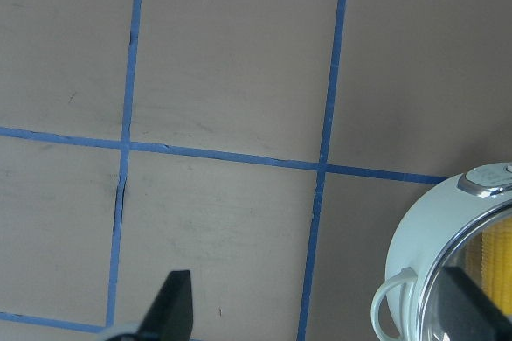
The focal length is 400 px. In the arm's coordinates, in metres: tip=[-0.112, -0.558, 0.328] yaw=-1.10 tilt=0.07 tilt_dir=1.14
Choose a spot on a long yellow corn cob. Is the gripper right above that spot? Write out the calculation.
Long yellow corn cob: pixel (509, 242)
Spot straight below the gripper: (302, 167)
Error right in the image ≈ 0.197 m
Error up in the image ≈ -0.061 m
Image right, in the arm's axes = (cos(yaw), sin(yaw)) = (cos(-1.10), sin(-1.10)) = (0.454, -0.891)
Image up, in the arm's axes = (-sin(yaw), cos(yaw)) = (0.891, 0.454)
Move = error right × image right + error up × image up = 0.197 × (0.454, -0.891) + (-0.061) × (0.891, 0.454) = (0.035, -0.203) m
Target = tip + move = (-0.112, -0.558) + (0.035, -0.203) = (-0.077, -0.761) m
Length of the move = √(0.035² + (-0.203)²) = 0.206 m
Lined up (within 0.02 m)? 0.206 ≥ 0.02, so no
